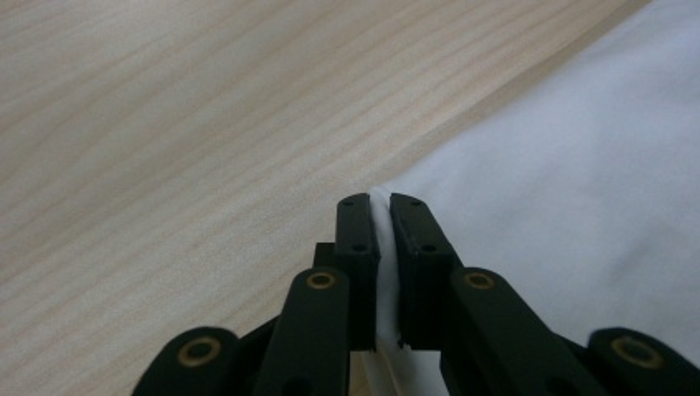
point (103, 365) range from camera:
109 mm
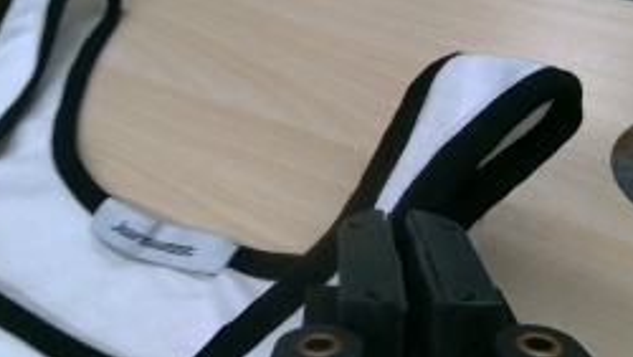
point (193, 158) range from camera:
213 mm
